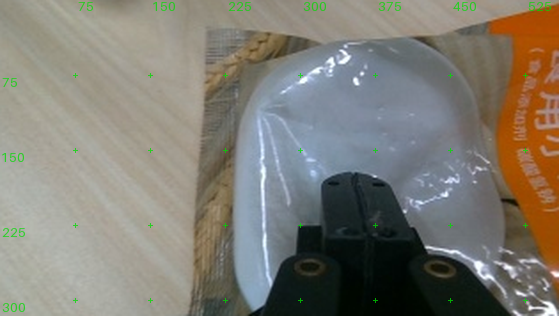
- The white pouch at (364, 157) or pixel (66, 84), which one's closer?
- That would be the white pouch at (364, 157).
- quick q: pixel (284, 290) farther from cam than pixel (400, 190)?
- No.
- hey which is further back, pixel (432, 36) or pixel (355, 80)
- Pixel (432, 36).
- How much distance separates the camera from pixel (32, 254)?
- I'd estimate 12.8 centimetres.
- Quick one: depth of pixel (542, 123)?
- 12.9 centimetres from the camera.
